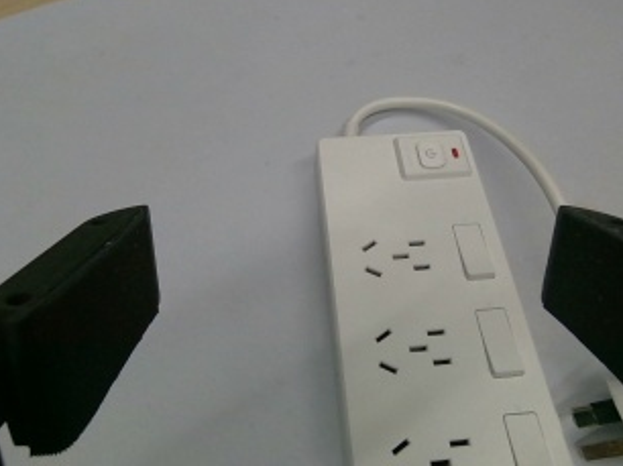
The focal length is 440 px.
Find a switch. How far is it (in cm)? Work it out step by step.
Position in the image: (499, 344)
Endpoints: (492, 309), (508, 376)
Span in pixels = √((508 - 492)² + (376 - 309)²) = 69 px
Actual span ≈ 2.9 cm
Distance = focal length · actual span / span in pixels = 440 · 2.9 / 69 = 18.5 cm
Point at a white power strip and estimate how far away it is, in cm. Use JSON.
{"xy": [448, 403], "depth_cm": 17.9}
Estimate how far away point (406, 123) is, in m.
0.29
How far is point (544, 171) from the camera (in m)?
0.23
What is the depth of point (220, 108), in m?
0.29
